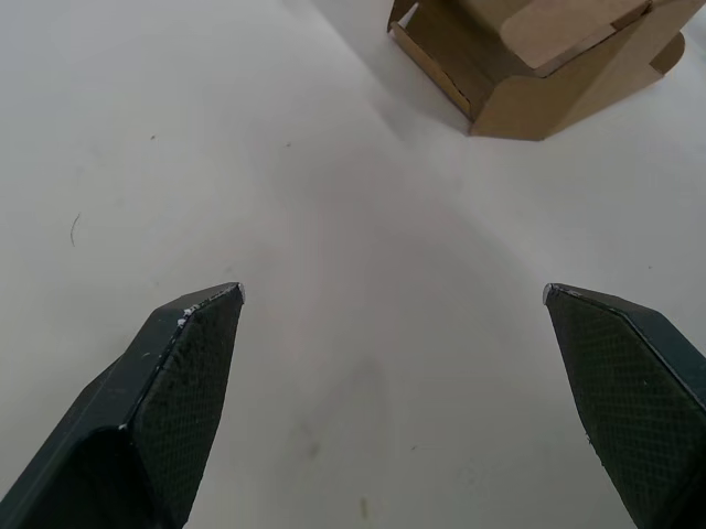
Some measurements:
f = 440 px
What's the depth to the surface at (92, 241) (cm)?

Roughly 13.5 centimeters from the viewpoint.

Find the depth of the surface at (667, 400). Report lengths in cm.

Depth: 6.1 centimeters.

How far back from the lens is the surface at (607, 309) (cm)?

About 7.8 centimeters from the camera.

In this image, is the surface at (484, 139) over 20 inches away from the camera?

No.

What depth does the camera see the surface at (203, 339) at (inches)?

About 3.0 inches.

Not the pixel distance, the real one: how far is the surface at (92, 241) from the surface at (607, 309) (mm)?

Best guess: 141 millimeters.

